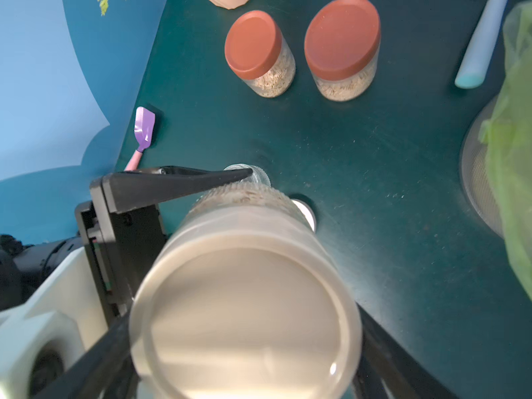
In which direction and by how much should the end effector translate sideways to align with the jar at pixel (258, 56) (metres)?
0.025 to the right
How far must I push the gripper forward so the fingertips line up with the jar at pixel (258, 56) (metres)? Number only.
0.284
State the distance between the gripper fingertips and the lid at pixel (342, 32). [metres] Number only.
0.291
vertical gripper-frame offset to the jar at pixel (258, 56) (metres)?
0.100 up
